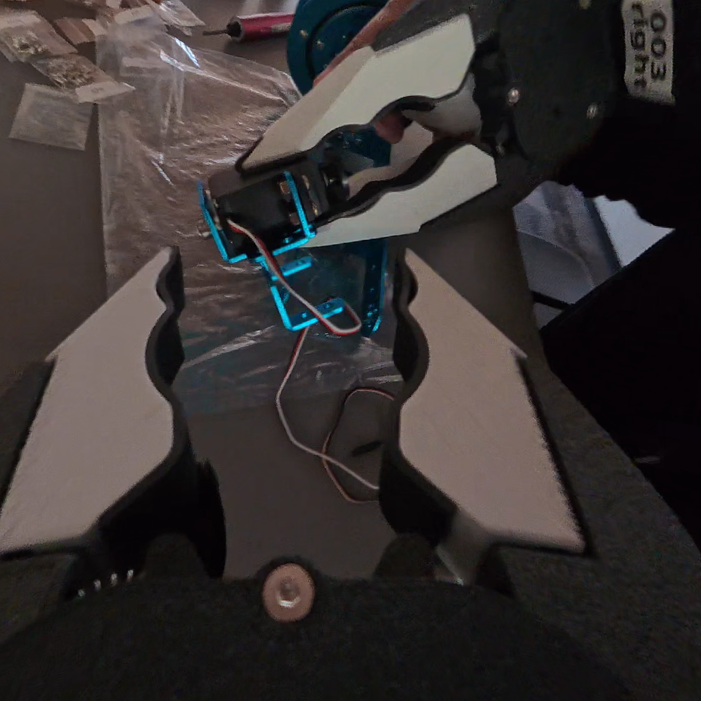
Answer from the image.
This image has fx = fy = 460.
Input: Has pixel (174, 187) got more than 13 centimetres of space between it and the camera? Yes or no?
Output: Yes.
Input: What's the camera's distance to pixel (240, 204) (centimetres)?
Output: 15.4 centimetres or so.
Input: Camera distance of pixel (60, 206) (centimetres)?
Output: It's about 22.7 centimetres away.
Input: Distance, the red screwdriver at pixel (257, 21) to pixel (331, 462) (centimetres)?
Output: Approximately 39.2 centimetres.
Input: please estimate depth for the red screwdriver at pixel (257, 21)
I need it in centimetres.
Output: Its depth is about 38.1 centimetres.
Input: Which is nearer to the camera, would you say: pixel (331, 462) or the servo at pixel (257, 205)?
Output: The servo at pixel (257, 205) is closer to the camera.
